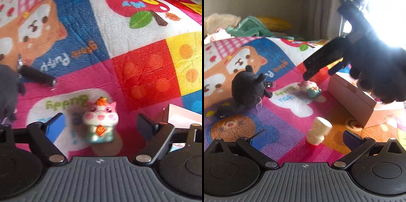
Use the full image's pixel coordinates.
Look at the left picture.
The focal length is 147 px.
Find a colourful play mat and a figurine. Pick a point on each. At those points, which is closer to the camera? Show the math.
Colourful play mat: pixel (147, 69), depth ≈ 22.9 cm
Figurine: pixel (100, 121), depth ≈ 19.3 cm
Comparison: 19.3 < 22.9
Closer: figurine
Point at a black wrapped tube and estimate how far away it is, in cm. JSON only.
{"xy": [37, 75], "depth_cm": 25.3}
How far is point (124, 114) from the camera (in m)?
0.240
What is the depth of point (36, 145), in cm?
6.9
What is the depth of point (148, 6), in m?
0.234
